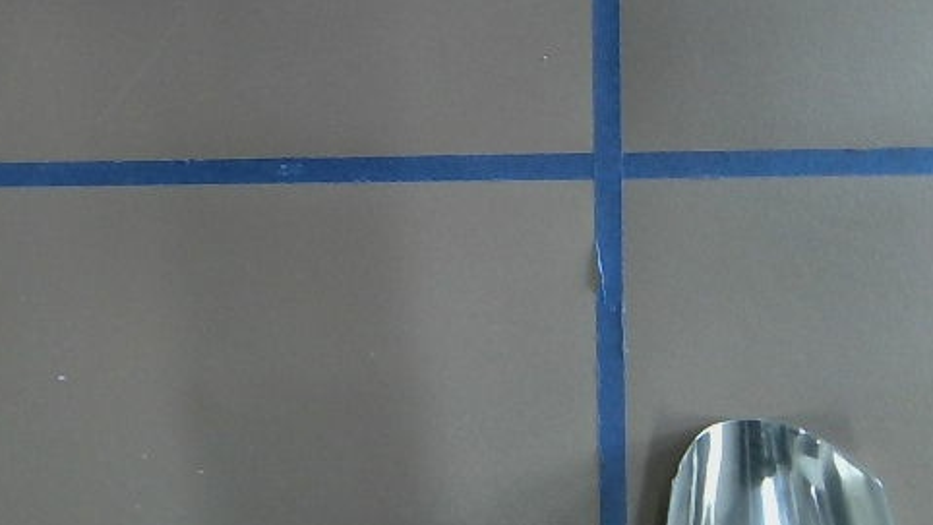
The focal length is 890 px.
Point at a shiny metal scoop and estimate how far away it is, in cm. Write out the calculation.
Location: (777, 518)
Edge pixels: (670, 510), (889, 510)
Apparent size = 889 - 670 = 219 px
Actual size ≈ 7.6 cm
Depth = focal length * actual size / apparent size = 890 * 7.6 / 219 = 30.9 cm
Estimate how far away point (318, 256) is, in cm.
34.8
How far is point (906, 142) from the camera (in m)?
0.326
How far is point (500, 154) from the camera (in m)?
0.340
